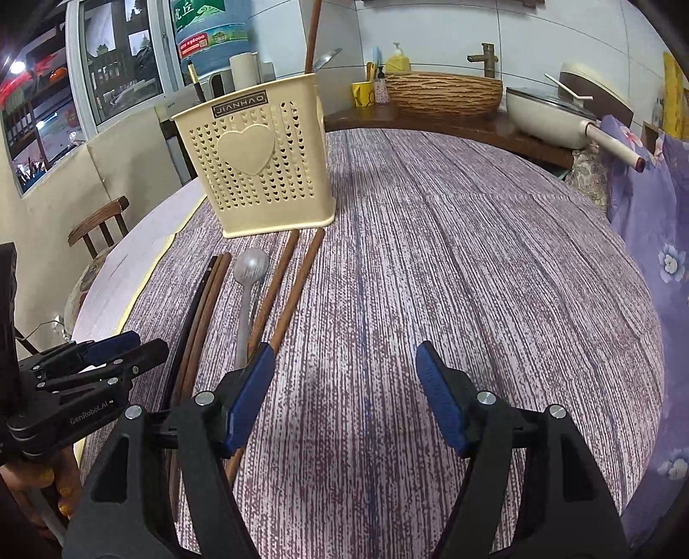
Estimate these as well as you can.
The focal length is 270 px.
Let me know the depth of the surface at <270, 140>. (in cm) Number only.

20.3

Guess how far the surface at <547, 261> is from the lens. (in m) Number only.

0.195

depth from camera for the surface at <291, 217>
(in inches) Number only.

10.5

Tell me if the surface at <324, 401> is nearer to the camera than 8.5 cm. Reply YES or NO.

NO

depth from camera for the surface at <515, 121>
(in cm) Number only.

50.8

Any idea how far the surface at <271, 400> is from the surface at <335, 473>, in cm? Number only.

5.9

